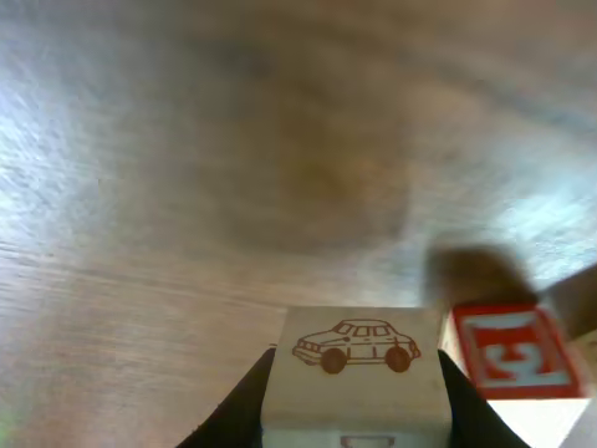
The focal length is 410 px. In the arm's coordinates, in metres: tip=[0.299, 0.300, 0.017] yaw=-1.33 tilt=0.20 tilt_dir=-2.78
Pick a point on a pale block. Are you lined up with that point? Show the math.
Pale block: at (355, 391)
Where the gripper would land: (351, 288)
Offset right in the image ≈ 0.000 m
Offset up in the image ≈ 0.017 m, ignoring height (the point only appears below the landing spot because of the viewpoint)
Image right, in the arm's axes = (cos(yaw), sin(yaw)) = (cos(-1.33), sin(-1.33)) = (0.238, -0.971)
Image up, in the arm's axes = (-sin(yaw), cos(yaw)) = (0.971, 0.238)
Move = offset right × image right + offset up × image up = 0.000 × (0.238, -0.971) + 0.017 × (0.971, 0.238) = (0.017, 0.004) m
Target = tip + move = (0.299, 0.300) + (0.017, 0.004) = (0.316, 0.304) m
Length of the move = √(0.017² + 0.004²) = 0.017 m
Lined up (within 0.02 m)? 0.017 < 0.02, so yes
